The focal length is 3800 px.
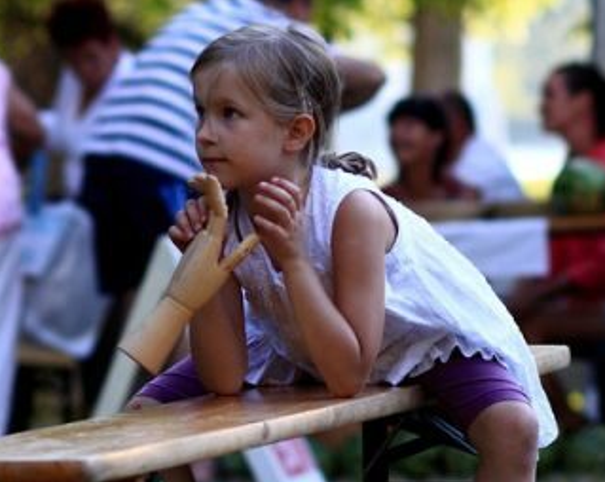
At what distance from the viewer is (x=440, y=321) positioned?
22.4 feet

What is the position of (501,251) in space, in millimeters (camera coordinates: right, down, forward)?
(839, 44, 16005)

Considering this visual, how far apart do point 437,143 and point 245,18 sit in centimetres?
401

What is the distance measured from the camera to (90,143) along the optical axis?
15.3 metres

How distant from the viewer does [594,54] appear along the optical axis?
1964 cm

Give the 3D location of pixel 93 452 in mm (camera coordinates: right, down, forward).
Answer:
(-286, 290, 5207)

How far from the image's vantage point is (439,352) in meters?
6.88

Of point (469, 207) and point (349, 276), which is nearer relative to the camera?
point (349, 276)

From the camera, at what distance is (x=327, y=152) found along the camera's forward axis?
7.33 m

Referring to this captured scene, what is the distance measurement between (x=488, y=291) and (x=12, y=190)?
28.8 ft

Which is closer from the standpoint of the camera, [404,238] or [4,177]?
[404,238]

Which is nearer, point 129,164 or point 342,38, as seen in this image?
point 129,164

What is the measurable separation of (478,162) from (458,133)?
0.17m

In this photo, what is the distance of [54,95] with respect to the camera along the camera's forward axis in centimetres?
1975

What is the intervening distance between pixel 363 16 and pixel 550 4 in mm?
15266

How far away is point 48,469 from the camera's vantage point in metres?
5.15

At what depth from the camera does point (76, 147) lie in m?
17.7

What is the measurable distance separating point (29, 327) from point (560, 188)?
2423 mm

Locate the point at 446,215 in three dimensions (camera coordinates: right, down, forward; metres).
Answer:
(0.64, -0.11, 16.73)

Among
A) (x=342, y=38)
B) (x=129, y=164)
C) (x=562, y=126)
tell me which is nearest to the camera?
(x=129, y=164)

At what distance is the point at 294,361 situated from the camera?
23.3 feet

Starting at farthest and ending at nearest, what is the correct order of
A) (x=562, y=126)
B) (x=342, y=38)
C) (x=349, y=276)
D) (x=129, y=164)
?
(x=342, y=38) → (x=562, y=126) → (x=129, y=164) → (x=349, y=276)

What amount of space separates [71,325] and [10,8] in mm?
12071
